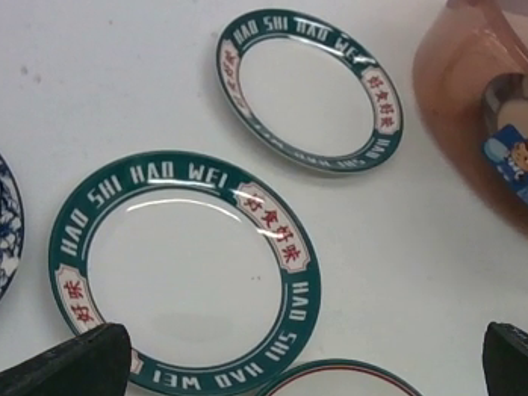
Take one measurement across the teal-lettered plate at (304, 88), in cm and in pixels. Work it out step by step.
True size ~ 19.7 cm
Edges: (222, 33), (396, 149)
Size in pixels = sqrt((396 - 222)**2 + (149 - 33)**2) = 209 px
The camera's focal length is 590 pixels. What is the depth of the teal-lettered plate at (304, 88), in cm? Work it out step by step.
Depth = focal length * true size / size in pixels = 590 * 19.7 / 209 = 55.6 cm
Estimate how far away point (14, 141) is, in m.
0.430
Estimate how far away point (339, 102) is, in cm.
59.7
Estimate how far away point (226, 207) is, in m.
0.478
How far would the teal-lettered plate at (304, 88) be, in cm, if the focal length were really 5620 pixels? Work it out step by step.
Depth = focal length * true size / size in pixels = 5620 * 19.7 / 209 = 529.7 cm
